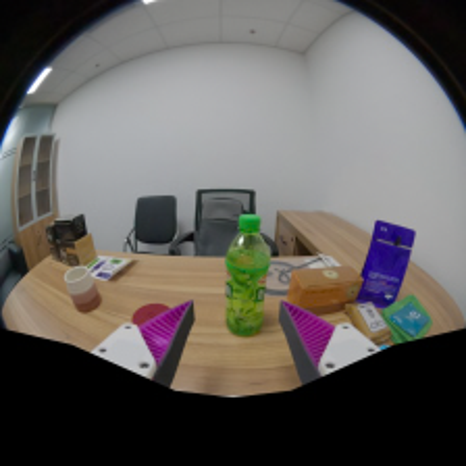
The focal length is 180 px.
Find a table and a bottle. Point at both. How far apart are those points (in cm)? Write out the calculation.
Table: at (206, 352), depth ≈ 26.6 cm
Bottle: at (248, 275), depth ≈ 24.3 cm
Difference in the image plane ≈ 16.7 cm
Depth difference = 26.6 - 24.3 = 2.3 cm
Total distance = √(difference in the image plane² + depth difference²) = √(16.7² + 2.3²) = 16.9 cm
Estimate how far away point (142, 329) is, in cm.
9.0
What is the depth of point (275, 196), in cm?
163.8
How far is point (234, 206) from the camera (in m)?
1.22
